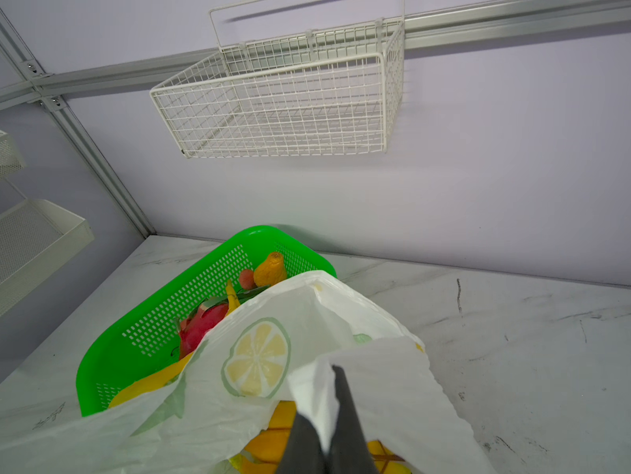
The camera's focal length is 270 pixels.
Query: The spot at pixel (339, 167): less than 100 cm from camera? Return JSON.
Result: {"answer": true}
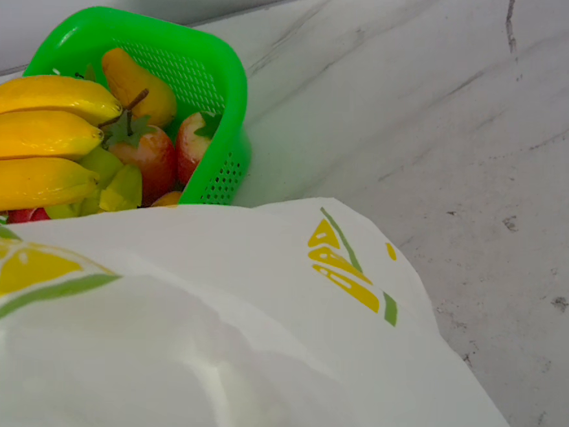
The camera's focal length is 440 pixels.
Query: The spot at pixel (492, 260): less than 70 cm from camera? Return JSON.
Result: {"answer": true}
